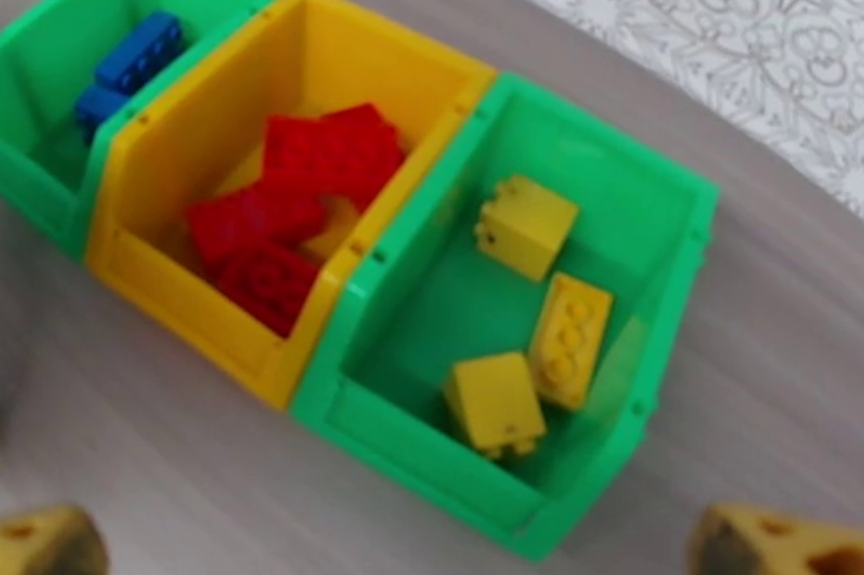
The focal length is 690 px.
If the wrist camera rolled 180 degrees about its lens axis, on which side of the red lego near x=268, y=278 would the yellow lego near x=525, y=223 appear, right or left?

left

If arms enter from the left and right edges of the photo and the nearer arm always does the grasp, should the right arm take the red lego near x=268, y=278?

no

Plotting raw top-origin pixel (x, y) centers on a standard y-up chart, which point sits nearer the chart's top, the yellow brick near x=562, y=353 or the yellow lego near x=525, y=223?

the yellow brick

